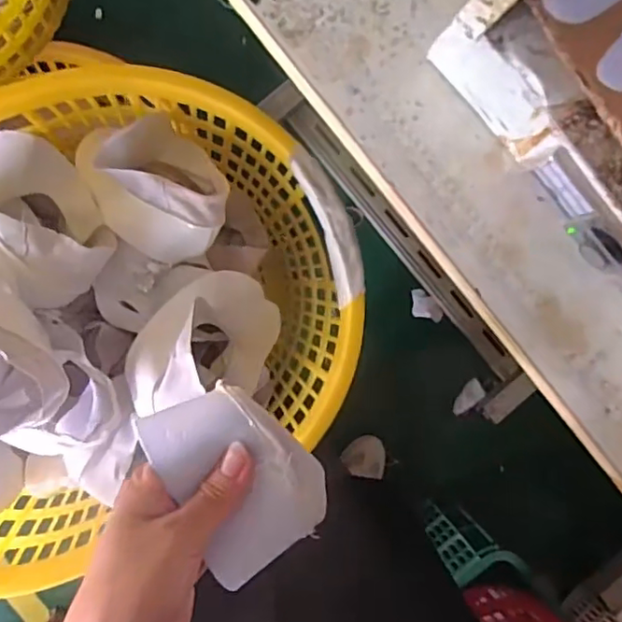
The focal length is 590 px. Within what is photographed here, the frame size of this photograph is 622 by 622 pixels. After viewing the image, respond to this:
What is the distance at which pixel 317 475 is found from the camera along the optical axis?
0.330m

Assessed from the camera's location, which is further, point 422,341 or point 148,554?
point 422,341

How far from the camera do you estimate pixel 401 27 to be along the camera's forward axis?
0.481 metres

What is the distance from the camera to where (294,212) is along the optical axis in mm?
706

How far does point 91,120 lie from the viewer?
25.84 inches

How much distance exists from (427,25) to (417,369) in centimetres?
100.4

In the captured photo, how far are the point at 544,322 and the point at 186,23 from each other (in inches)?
40.47

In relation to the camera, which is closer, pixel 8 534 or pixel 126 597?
pixel 126 597

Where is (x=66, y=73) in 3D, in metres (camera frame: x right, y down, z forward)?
(-0.237, -0.230, 0.574)

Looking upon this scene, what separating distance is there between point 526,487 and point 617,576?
24.3 centimetres

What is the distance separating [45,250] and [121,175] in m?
0.104

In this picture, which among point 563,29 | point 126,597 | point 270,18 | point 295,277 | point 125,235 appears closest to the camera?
point 126,597

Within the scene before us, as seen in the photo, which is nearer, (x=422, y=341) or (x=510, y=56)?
(x=510, y=56)

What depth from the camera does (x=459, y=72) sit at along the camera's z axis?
46.4cm

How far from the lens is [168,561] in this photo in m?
0.272

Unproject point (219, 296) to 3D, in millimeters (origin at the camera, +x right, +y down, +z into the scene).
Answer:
(-96, -15, 625)

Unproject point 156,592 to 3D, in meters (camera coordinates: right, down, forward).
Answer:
(-0.070, 0.127, 0.267)

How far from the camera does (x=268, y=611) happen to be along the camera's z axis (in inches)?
18.17

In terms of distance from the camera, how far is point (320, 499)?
0.334 m

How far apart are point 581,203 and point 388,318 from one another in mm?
964

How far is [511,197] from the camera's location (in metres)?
0.499

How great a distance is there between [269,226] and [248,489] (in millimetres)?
558

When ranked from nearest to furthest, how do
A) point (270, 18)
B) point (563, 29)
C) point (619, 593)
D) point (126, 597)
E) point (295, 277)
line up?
point (126, 597) < point (563, 29) < point (270, 18) < point (295, 277) < point (619, 593)
